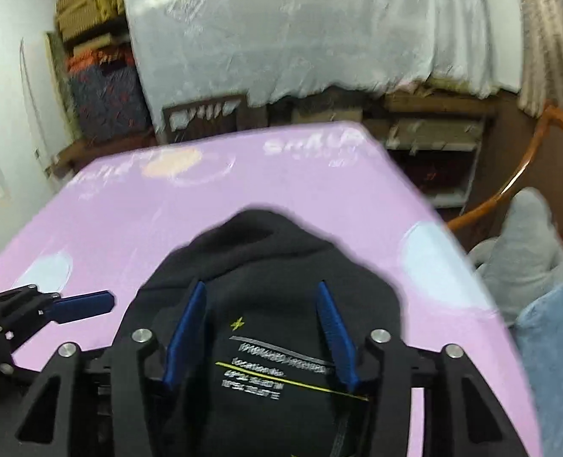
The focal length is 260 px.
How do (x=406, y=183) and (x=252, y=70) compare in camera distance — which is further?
(x=252, y=70)

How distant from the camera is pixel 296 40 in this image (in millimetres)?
938

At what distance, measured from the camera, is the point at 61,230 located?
403mm

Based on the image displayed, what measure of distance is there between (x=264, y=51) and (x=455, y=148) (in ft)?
3.538

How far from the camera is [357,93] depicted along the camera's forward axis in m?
1.118

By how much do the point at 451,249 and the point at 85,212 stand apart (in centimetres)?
66.5

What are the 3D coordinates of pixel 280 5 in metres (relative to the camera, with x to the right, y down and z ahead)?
(0.022, -0.959, 0.833)

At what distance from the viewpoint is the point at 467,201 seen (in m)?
1.444

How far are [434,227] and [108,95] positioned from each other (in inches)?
65.47

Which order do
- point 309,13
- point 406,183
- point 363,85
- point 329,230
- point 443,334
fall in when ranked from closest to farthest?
point 443,334 < point 329,230 < point 406,183 < point 309,13 < point 363,85

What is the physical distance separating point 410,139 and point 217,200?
1115 mm

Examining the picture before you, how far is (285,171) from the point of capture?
0.505 metres

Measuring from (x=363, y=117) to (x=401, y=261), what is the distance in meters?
1.135

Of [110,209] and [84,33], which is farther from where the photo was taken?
[84,33]

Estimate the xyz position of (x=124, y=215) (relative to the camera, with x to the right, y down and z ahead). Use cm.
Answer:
(-29.5, -2.4, 43.1)

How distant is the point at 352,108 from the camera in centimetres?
117.3

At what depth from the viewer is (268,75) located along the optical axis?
1.031 m

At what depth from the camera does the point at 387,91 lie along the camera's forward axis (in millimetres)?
1048

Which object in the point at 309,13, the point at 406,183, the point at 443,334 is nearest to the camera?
the point at 443,334

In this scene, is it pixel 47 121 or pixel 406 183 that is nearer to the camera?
pixel 406 183

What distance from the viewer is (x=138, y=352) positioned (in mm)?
63

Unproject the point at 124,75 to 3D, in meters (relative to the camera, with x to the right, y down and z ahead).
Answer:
(-0.859, -0.856, 1.094)

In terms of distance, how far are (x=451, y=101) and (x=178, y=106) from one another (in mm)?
1265
